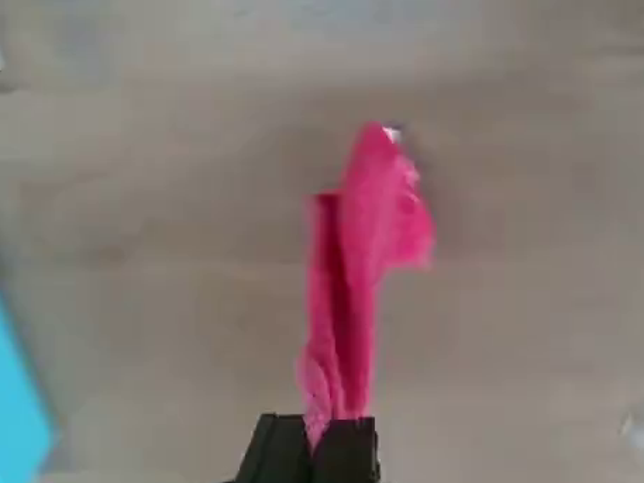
How far into the scene is point (326, 24), counting from the camera? Measure in centimeters. 41.1 cm
How far into the scene is point (275, 425), counting from the camera? Measure in centimeters. 13.4 cm
How far into the scene is point (268, 31), counting from the camera? Measure in centimeters. 41.4 cm
How far into the scene is point (78, 230), counting from the camera? Measure in centimeters. 48.3 cm
How far into the scene is point (305, 116), counting from the camera? Measure in centimeters. 43.6 cm
